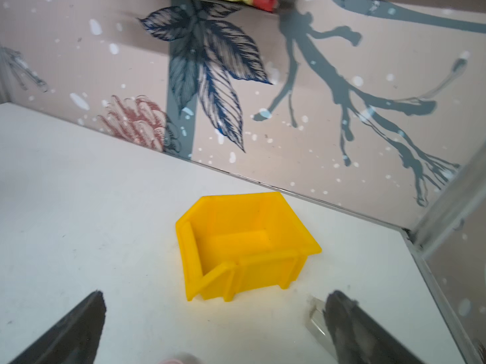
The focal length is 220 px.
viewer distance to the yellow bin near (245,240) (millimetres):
393
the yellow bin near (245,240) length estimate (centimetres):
18
